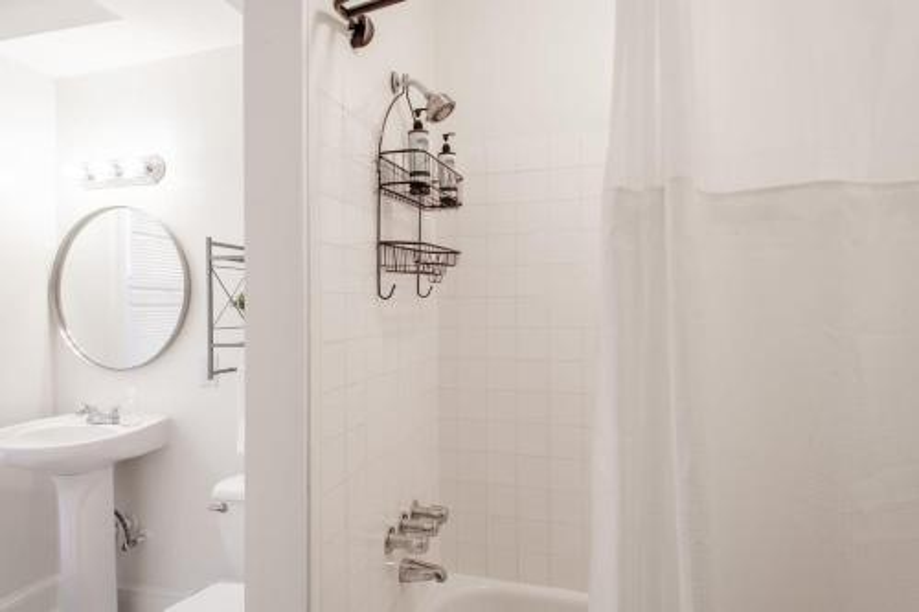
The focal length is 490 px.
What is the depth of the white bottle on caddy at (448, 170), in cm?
155.3
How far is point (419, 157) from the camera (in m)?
1.339
